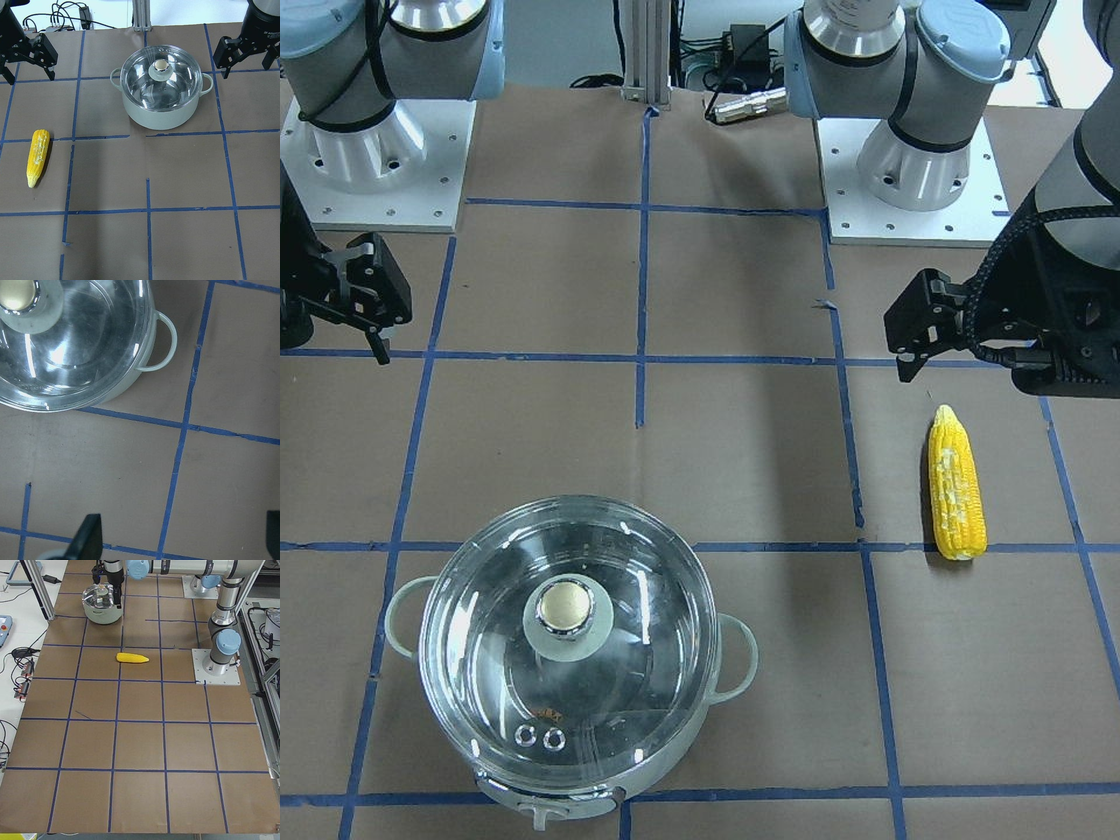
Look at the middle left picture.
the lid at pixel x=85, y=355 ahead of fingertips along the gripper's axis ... 22.4 centimeters
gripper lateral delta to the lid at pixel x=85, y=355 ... 11.8 centimeters left
